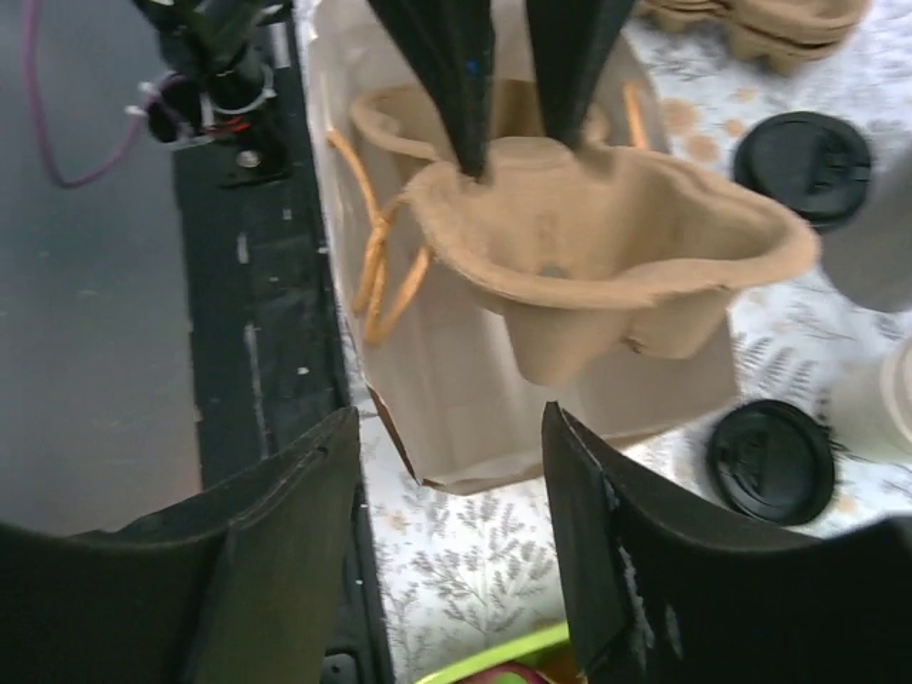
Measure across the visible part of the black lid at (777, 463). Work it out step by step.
Actual size: about 8.9 cm
Opposite edges: (708, 463), (834, 463)
Apparent size = 834 - 708 = 126 px
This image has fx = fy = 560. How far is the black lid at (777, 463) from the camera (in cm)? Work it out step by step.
Depth = focal length * actual size / apparent size = 560 * 8.9 / 126 = 39.6 cm
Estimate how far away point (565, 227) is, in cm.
20.4
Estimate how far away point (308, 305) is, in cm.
49.0
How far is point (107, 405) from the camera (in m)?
0.475
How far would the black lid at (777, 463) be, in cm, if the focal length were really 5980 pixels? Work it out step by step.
Depth = focal length * actual size / apparent size = 5980 * 8.9 / 126 = 422.4 cm
